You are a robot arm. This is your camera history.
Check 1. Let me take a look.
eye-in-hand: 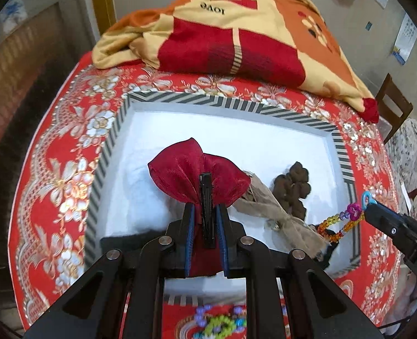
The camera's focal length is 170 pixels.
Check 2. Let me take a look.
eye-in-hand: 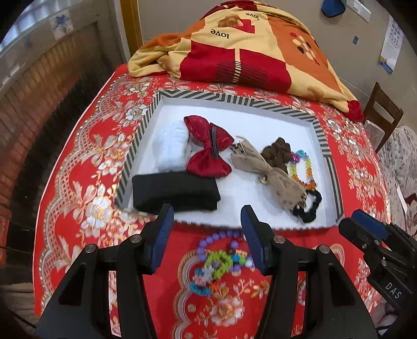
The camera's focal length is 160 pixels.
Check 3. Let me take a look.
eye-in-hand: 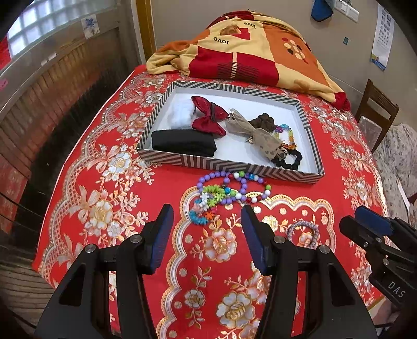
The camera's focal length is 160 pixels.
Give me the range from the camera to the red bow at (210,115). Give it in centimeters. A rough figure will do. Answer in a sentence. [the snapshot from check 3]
Along the camera's viewing axis, the red bow at (210,115) is 30 centimeters out.
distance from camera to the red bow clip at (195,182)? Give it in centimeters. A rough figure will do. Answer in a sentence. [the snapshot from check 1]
The red bow clip at (195,182) has a depth from the camera of 12 centimeters.
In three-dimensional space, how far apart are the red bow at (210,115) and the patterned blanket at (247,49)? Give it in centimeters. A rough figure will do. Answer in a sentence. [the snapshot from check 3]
distance from the red bow at (210,115) to the patterned blanket at (247,49) is roughly 34 centimeters
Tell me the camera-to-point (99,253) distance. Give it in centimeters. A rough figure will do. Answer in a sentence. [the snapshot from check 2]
Point (99,253) appears at a camera distance of 7 centimeters.
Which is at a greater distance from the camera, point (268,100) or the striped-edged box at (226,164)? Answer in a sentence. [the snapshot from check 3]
From the camera's viewpoint, the farther of point (268,100) and the striped-edged box at (226,164) is point (268,100).
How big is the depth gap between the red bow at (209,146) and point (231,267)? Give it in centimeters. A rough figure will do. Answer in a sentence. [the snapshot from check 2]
Depth-wise, the red bow at (209,146) exceeds point (231,267) by 5 centimeters.
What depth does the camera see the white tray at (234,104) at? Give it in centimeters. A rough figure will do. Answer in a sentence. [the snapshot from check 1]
The white tray at (234,104) sits 21 centimeters from the camera.
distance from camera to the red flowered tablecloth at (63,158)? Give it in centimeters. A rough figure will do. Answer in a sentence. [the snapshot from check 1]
In camera coordinates, the red flowered tablecloth at (63,158) has a depth of 18 centimeters.
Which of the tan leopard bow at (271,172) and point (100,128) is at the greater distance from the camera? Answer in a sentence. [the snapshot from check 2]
Comparing how far the tan leopard bow at (271,172) and point (100,128) are from the camera, the farther is point (100,128).
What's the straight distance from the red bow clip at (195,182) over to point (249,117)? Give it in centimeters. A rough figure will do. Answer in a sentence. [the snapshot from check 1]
The estimated distance from point (249,117) to the red bow clip at (195,182) is 15 centimeters.
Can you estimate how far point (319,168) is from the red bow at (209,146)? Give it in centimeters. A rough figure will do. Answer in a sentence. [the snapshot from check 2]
The segment joining the red bow at (209,146) and point (319,168) has a length of 22 centimeters.
